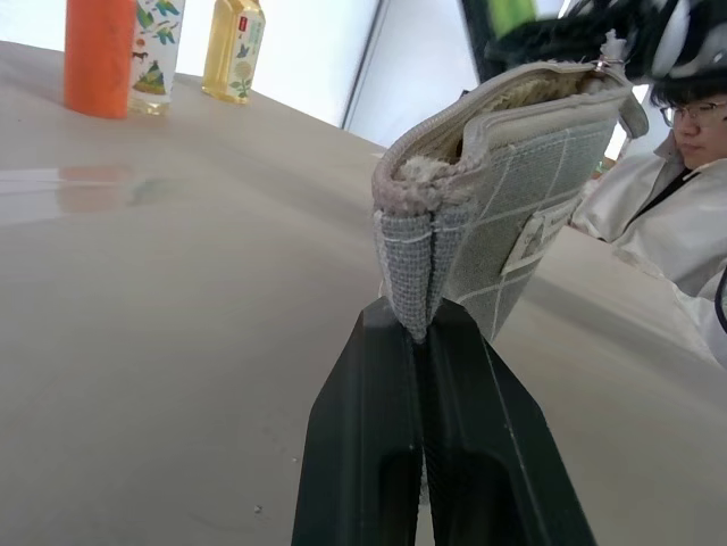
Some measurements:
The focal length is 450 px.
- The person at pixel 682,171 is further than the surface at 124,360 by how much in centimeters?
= 78.6
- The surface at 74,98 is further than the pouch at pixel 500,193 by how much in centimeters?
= 27.6
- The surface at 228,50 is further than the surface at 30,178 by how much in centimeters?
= 38.1
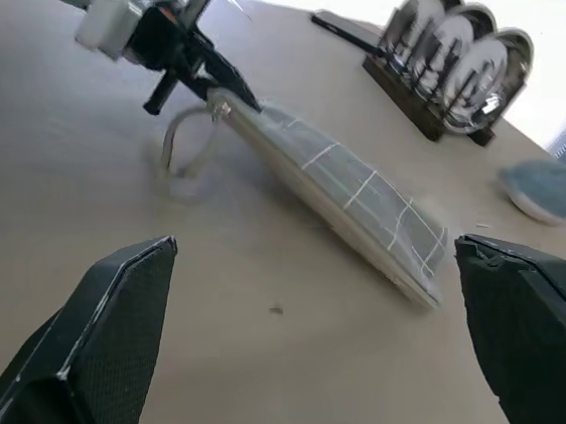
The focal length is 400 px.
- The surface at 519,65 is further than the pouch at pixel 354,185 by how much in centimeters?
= 22.7
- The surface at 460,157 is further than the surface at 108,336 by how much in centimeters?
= 49.1
